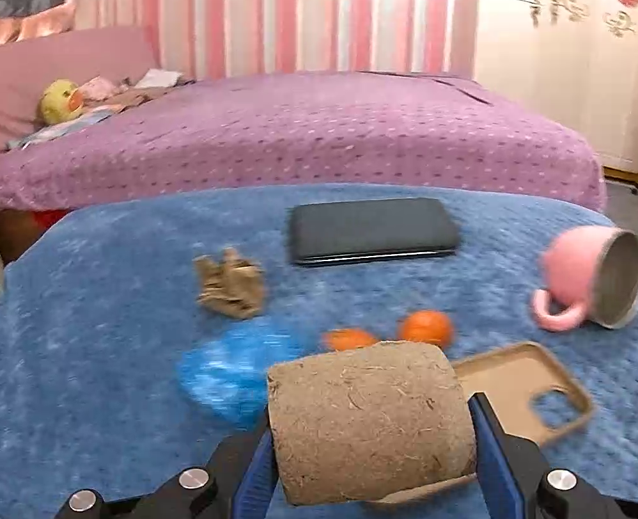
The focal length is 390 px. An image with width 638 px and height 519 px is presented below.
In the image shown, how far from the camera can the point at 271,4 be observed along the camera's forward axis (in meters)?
2.42

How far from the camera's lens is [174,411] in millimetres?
218

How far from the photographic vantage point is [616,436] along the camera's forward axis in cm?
17.0

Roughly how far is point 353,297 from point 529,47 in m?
2.37

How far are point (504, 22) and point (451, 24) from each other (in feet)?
2.13

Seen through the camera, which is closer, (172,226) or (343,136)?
(172,226)

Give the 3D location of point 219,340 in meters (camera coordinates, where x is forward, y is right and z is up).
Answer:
(0.197, -0.052, -0.040)

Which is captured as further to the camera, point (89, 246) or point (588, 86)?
point (588, 86)

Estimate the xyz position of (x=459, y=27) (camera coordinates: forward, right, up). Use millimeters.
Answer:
(2231, 871, 1604)

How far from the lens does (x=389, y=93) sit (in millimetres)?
1386

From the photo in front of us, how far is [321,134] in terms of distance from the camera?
95.2 centimetres

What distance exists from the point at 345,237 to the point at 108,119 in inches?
62.03

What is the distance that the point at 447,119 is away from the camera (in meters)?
0.96

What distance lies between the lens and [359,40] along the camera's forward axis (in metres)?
2.52

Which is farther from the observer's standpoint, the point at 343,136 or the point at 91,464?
the point at 343,136

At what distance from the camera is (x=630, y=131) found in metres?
1.99

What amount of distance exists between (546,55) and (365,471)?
101.85 inches
